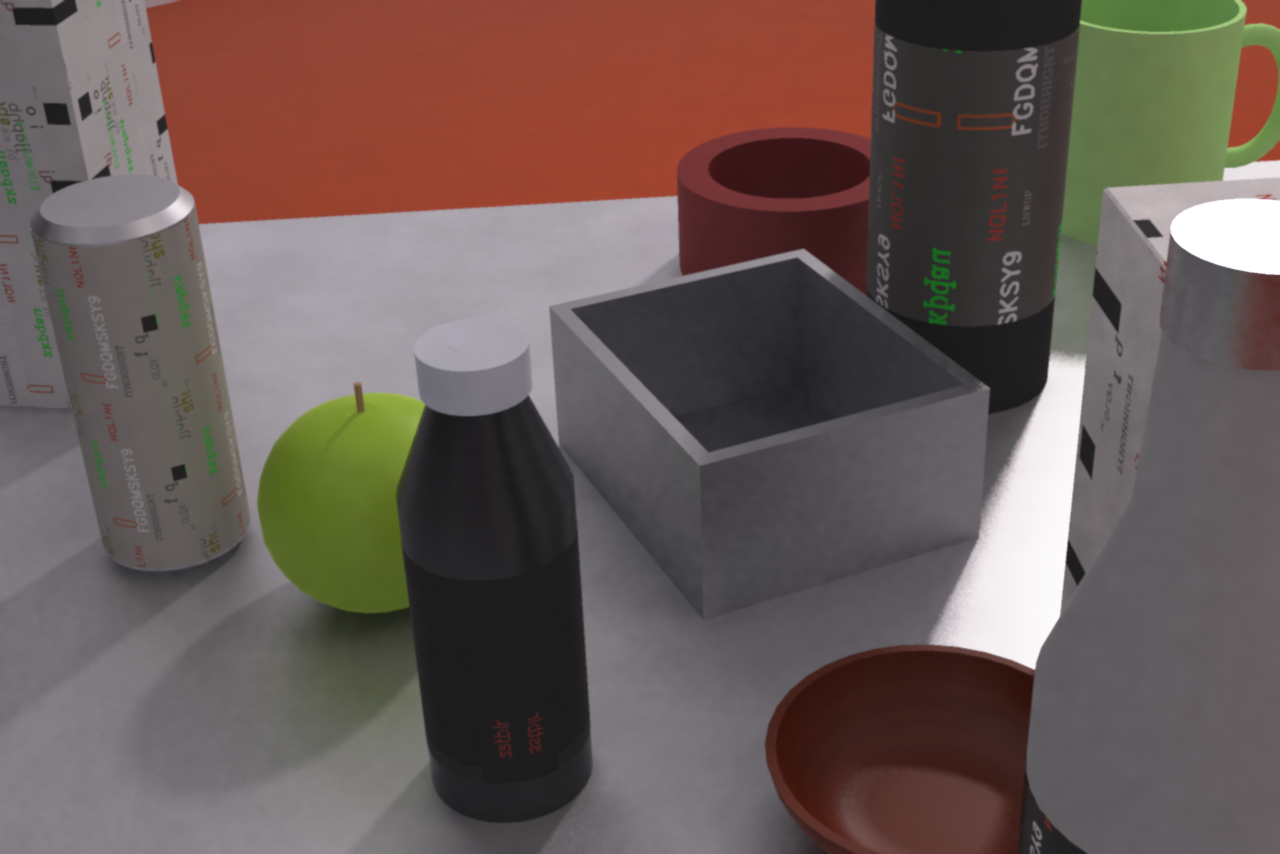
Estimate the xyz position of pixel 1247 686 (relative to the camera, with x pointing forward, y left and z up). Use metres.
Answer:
(0.300, -0.105, -0.045)

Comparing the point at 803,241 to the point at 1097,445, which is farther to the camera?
the point at 803,241

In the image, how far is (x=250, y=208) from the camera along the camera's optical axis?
2.557 meters

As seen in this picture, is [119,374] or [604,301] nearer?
[119,374]

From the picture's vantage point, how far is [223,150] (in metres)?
2.770

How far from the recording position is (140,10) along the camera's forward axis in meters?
0.710

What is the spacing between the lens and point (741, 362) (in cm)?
70.2

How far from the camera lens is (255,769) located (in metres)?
0.528

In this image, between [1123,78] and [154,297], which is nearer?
[154,297]

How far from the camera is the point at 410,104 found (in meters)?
2.927

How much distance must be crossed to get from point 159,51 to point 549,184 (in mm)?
1047

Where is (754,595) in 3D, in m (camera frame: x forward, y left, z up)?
(0.590, -0.039, -0.057)

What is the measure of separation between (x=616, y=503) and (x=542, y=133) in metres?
2.204

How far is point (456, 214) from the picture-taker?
35.29 inches

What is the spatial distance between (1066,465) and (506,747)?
27.5 cm

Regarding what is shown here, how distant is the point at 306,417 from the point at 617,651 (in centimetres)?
12.9

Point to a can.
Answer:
(143,369)

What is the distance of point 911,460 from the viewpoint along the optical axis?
1.942 ft

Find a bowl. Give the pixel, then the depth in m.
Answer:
(905,751), 0.518 m
